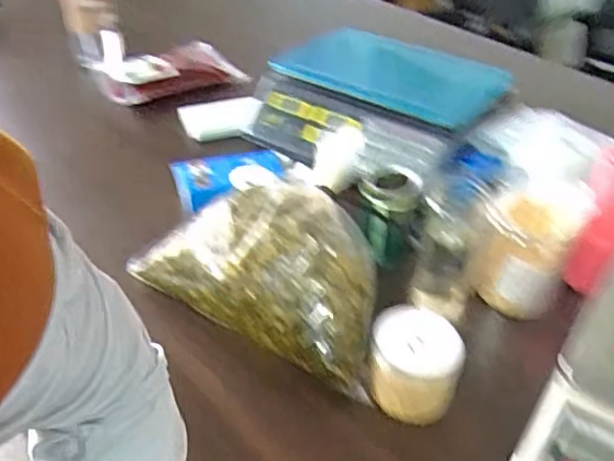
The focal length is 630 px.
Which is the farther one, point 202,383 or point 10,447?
point 10,447

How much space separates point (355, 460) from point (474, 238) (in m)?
0.28

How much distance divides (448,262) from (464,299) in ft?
0.17

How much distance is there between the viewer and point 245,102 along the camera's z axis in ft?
3.62

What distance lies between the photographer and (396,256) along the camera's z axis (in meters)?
0.80

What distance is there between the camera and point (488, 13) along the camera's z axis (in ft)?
6.49

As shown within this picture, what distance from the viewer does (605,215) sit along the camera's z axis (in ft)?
2.28

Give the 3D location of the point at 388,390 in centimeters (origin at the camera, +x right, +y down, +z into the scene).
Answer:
(7.9, 15.6, 61.4)

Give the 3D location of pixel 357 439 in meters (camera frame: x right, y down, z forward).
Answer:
(0.050, 0.205, 0.616)

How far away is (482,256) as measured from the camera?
2.373 ft

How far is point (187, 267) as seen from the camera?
0.72 meters

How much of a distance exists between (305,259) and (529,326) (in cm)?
29.3

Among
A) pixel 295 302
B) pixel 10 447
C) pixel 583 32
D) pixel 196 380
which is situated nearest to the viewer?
pixel 295 302

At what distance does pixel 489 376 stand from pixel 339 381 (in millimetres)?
210

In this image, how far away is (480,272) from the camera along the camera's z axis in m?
0.73

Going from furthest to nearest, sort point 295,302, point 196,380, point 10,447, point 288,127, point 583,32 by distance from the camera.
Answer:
point 583,32 > point 10,447 > point 288,127 > point 196,380 > point 295,302

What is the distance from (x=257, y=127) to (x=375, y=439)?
0.56 m

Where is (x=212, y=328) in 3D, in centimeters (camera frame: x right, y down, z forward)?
(-10.5, 10.8, 69.6)

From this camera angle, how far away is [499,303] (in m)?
0.74

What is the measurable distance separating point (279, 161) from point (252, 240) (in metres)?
0.33

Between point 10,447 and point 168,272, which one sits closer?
point 168,272

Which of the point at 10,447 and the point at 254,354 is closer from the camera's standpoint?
the point at 254,354

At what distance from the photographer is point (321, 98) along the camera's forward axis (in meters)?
1.01
